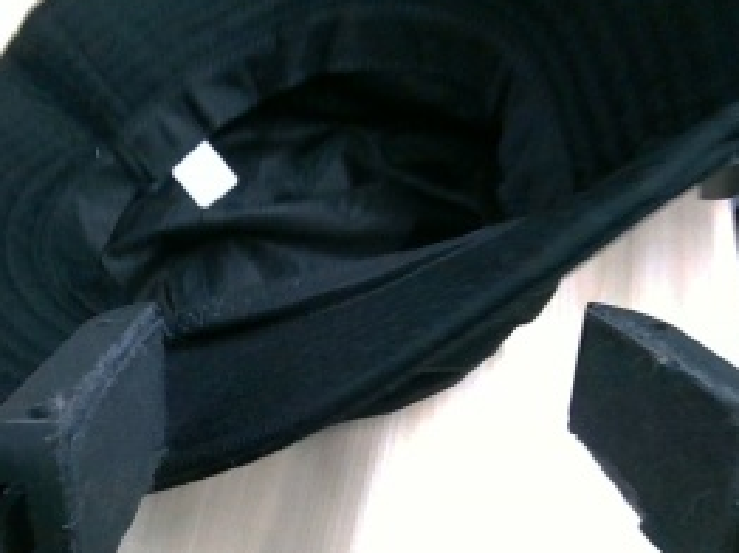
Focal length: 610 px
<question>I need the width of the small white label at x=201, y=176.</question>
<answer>about 2.3 centimeters</answer>
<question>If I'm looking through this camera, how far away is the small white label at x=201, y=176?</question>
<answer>about 28.1 centimeters</answer>
